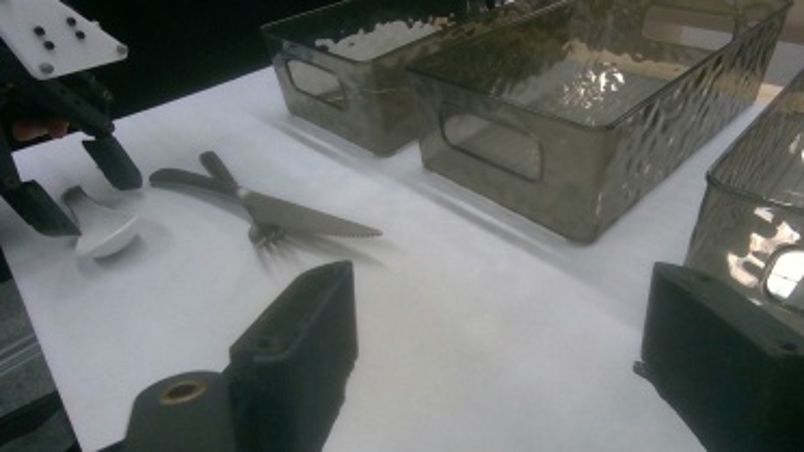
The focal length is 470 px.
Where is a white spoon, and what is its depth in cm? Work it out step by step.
Position in the image: (106, 226)
Edges: (80, 254), (104, 206)
Size in the image = √((104 − 80)² + (254 − 206)²) = 54 px
Real size ≈ 3.6 cm
Depth = focal length × real size / size in the image = 470 × 3.6 / 54 = 31.3 cm
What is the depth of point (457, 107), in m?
0.291
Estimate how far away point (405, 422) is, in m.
0.205
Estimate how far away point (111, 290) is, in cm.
28.4
